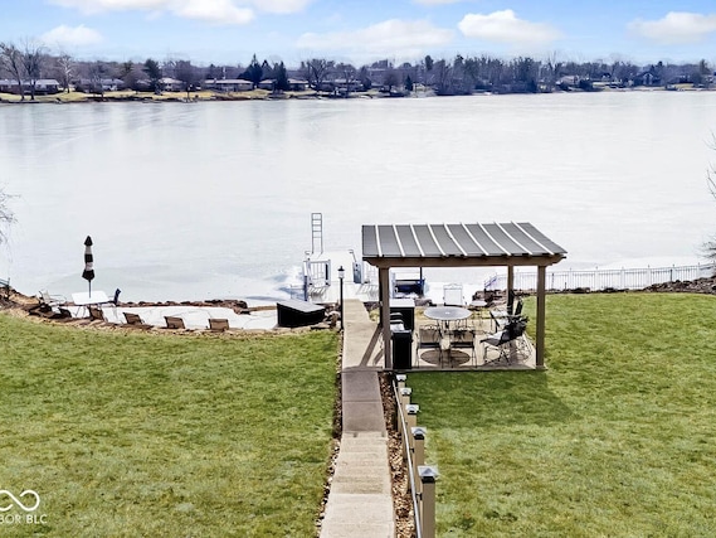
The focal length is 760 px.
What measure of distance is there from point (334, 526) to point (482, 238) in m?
7.44

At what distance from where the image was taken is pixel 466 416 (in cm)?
1034

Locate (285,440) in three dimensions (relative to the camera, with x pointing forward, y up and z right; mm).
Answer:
(9228, -2068, -881)

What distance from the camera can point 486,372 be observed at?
12317 millimetres

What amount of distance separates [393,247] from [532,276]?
1066 cm

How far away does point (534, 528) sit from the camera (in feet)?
22.6

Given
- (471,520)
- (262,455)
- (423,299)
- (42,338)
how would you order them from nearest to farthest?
(471,520) → (262,455) → (42,338) → (423,299)

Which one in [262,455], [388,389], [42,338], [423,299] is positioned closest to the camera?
[262,455]

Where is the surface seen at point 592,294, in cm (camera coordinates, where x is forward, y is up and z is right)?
(1844, -61, 569)

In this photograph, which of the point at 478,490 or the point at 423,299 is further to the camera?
the point at 423,299

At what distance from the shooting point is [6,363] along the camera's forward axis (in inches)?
478

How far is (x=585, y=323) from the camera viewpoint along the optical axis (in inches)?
600

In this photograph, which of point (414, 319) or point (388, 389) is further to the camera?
point (414, 319)

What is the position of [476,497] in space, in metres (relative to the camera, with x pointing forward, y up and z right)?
(7.57, -2.27, 1.18)

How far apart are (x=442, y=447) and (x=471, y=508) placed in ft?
5.60

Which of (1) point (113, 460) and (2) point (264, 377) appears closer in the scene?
(1) point (113, 460)

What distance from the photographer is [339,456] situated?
8.69 m

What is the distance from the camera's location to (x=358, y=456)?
8681 millimetres

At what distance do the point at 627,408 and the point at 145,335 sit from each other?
8.70 metres

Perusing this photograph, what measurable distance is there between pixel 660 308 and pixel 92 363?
11580mm

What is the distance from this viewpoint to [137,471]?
797 centimetres

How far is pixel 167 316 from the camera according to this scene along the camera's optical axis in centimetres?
1577

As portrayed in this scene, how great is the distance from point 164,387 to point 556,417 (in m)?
5.68
